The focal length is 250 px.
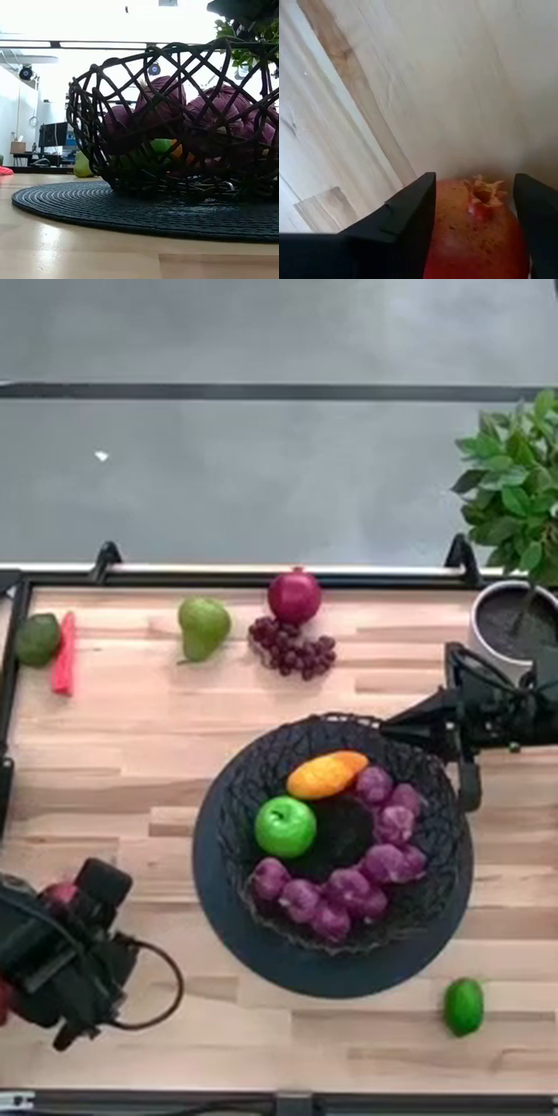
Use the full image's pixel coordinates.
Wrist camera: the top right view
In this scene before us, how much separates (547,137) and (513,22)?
0.069m

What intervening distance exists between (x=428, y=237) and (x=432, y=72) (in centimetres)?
9.3

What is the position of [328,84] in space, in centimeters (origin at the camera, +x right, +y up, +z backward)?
(-5.5, 3.4, -16.5)

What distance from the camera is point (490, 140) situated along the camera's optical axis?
152 mm

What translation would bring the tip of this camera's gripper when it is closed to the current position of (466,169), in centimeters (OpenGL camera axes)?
(0.5, 0.0, -5.5)

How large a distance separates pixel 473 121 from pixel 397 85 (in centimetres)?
5.0

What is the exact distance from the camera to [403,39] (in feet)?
0.473

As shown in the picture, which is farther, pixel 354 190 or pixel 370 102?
pixel 354 190

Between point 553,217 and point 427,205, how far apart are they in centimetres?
3.9

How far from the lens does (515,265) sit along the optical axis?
0.100 metres

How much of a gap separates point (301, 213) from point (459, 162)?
13.1 centimetres

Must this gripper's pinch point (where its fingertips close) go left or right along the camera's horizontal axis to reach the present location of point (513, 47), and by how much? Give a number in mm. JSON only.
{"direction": "right", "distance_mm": 25}

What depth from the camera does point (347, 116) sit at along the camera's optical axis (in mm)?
169

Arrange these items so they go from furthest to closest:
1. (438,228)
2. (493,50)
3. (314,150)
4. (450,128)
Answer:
(314,150)
(450,128)
(493,50)
(438,228)

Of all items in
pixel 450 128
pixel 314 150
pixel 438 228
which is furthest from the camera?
pixel 314 150

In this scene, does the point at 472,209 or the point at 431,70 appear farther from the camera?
the point at 431,70

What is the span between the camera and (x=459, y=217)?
104 mm

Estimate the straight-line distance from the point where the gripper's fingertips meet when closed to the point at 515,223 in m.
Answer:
0.024

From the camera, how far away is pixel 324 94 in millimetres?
168

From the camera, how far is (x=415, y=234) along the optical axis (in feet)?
0.225

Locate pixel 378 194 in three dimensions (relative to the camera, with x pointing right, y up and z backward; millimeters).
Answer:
(-28, -40, -185)

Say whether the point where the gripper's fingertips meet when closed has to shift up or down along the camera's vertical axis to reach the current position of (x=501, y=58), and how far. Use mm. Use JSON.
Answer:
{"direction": "up", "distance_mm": 65}

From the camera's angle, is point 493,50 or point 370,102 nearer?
point 493,50

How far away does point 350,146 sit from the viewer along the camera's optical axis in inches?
6.93

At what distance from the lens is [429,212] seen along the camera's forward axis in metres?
0.088

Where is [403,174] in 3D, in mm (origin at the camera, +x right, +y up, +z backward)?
(-10, -24, -174)

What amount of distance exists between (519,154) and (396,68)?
0.091 m
